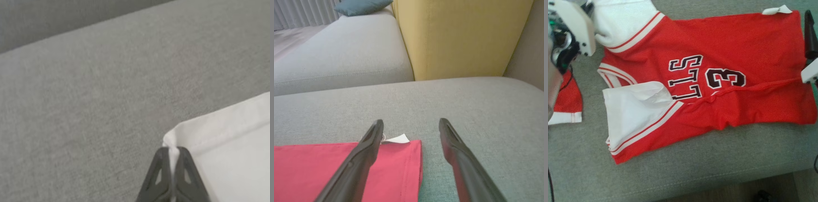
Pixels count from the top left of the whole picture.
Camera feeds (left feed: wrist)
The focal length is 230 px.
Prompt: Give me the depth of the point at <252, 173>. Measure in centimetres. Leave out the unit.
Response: 10.9

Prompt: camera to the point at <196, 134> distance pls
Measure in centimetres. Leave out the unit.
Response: 13.1

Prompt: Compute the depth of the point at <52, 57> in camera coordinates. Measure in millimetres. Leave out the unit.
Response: 194

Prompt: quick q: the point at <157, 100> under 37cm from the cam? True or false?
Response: True.

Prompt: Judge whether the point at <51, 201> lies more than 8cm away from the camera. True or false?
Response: True.

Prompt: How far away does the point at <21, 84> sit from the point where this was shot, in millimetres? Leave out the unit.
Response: 179

